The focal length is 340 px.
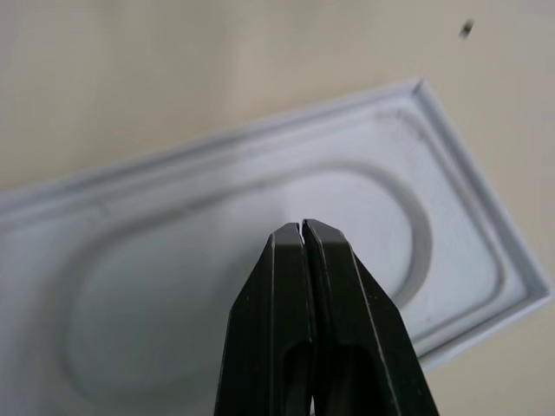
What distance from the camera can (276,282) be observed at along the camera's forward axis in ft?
0.214

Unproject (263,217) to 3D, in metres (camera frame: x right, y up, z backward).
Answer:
(-0.003, -0.003, -0.114)

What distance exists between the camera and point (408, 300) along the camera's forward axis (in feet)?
0.358

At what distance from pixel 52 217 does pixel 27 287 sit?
0.022m

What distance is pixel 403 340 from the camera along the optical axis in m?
0.059

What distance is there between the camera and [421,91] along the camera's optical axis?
0.467ft

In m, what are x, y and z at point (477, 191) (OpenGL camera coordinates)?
(0.082, 0.006, -0.137)

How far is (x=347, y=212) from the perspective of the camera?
0.120 meters

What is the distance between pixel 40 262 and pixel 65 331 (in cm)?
2.2

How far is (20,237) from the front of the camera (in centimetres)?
10.1

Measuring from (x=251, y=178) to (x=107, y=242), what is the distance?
0.051m

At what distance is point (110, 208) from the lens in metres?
0.109

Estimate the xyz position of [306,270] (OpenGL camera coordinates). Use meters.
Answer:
(0.007, -0.013, -0.069)

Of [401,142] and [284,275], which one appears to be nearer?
[284,275]

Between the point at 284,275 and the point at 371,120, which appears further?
the point at 371,120

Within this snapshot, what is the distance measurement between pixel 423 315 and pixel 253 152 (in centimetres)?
7.9

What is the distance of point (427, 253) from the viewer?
11.9 cm

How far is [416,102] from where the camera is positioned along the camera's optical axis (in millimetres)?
142

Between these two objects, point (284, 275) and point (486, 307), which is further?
point (486, 307)
